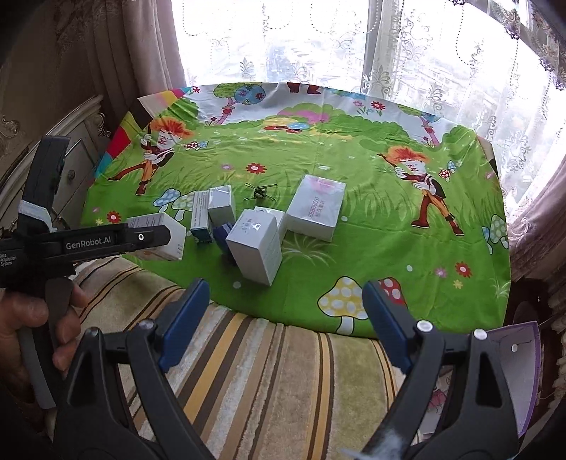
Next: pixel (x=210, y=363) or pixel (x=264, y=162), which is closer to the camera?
pixel (x=210, y=363)
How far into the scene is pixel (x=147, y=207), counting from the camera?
33.1 cm
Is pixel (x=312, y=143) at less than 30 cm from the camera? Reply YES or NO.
NO
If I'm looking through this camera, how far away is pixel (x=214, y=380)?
12.2 cm
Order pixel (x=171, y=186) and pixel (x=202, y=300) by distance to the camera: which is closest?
pixel (x=202, y=300)
